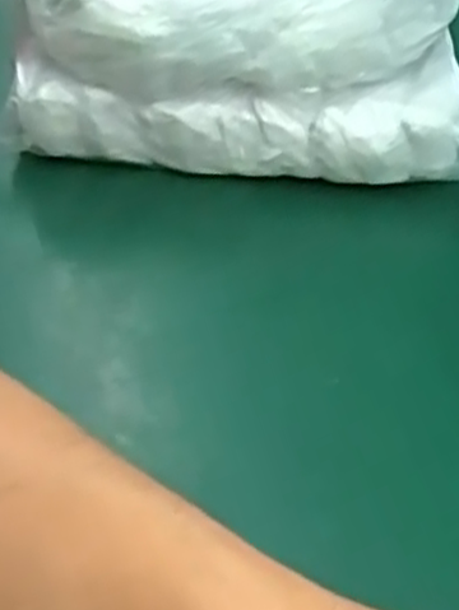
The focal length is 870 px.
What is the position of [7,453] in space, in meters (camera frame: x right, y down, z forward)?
(-0.061, 0.041, 0.235)

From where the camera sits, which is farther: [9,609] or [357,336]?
[357,336]

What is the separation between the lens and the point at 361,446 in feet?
1.31

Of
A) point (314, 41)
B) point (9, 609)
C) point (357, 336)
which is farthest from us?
point (357, 336)

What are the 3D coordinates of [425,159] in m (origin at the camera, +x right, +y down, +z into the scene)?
(0.090, -0.067, 0.399)

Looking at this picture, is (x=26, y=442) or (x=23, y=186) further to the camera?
(x=23, y=186)

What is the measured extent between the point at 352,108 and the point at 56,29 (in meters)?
0.14

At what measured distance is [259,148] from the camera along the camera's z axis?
0.40 meters

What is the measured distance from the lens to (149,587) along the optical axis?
210 millimetres

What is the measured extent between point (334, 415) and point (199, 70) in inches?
6.55

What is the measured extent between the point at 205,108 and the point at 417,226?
0.12 m

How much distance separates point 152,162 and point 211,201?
3.4 centimetres

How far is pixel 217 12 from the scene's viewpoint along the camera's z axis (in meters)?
0.36

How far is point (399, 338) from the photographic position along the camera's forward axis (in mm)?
414

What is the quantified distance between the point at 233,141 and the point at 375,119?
0.07 metres

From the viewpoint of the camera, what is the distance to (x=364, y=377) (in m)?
0.41

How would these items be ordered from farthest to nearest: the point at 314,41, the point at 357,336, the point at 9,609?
the point at 357,336
the point at 314,41
the point at 9,609

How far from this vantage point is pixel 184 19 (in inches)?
14.07

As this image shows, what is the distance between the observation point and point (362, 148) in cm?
39.4

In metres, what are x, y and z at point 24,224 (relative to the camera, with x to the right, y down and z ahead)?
(-0.100, -0.039, 0.424)

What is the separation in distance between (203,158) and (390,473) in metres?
0.17

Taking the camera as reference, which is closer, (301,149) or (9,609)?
(9,609)

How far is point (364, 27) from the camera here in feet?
1.22
